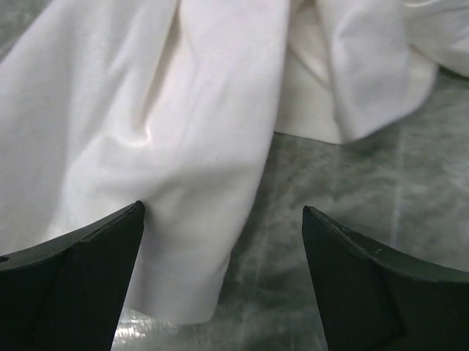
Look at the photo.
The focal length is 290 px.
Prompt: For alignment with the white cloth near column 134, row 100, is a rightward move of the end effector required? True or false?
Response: false

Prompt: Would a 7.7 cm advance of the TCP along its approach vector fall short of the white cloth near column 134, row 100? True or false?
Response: false

